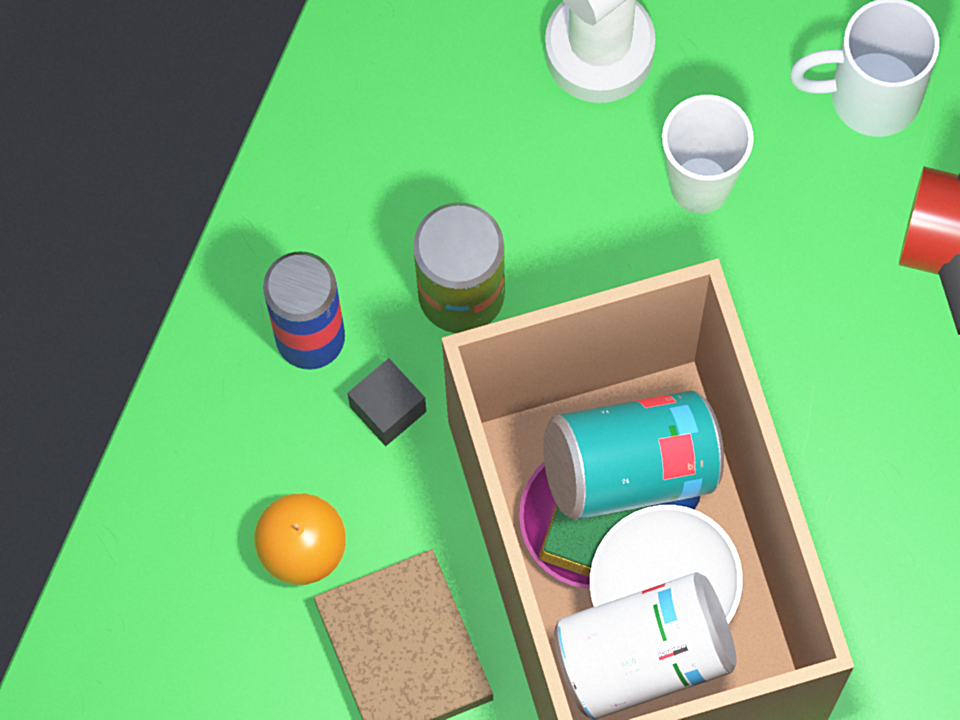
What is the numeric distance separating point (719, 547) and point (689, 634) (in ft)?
0.392

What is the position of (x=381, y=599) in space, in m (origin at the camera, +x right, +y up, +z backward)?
(-0.072, -0.175, -2.479)

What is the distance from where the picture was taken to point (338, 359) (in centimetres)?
255.9

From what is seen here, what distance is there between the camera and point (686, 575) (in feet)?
7.661

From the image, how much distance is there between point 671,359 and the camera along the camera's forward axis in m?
2.527

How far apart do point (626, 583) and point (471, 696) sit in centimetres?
14.3

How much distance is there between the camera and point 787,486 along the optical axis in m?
2.301

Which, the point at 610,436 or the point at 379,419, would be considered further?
the point at 379,419

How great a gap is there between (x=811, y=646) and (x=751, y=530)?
0.516ft

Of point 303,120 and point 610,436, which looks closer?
point 610,436

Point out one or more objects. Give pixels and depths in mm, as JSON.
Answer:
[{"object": "cup", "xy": [705, 151], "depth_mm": 2584}, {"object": "block", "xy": [387, 402], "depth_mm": 2506}]

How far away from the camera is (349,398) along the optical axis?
2.518 m

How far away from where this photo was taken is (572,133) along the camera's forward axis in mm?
2607

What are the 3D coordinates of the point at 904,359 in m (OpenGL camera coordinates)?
(0.320, 0.000, -2.554)

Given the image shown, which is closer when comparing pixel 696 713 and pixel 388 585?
pixel 696 713

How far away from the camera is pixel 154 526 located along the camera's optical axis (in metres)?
2.524

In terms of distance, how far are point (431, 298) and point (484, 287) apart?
0.167ft

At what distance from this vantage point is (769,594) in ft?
8.206
